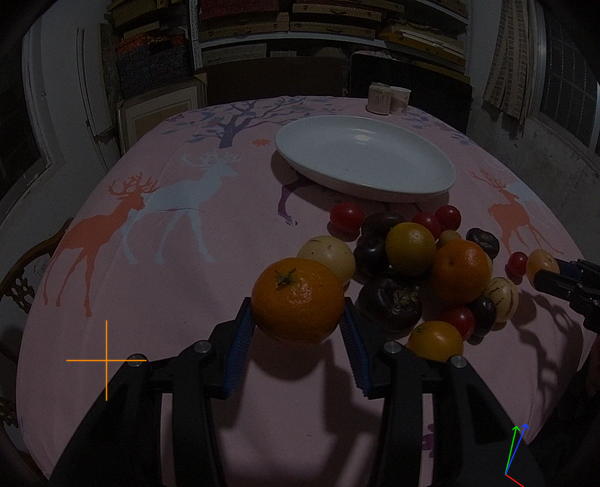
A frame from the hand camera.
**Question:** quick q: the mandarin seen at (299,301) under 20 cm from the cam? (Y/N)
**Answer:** Y

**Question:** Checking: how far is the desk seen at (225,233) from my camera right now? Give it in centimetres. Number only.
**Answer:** 20.9

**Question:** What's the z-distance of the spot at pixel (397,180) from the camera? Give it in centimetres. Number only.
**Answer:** 27.2

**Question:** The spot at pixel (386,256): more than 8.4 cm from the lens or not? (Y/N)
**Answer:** Y

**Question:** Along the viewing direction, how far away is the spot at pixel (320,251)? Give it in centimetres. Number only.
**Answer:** 15.7

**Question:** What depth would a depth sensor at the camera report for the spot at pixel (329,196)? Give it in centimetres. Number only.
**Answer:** 24.9

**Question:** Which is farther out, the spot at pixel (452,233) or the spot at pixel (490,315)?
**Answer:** spot at pixel (452,233)

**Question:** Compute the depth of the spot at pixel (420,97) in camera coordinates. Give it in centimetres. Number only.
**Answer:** 113.4

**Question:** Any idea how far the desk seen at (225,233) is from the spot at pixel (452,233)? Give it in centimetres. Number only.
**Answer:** 21.6

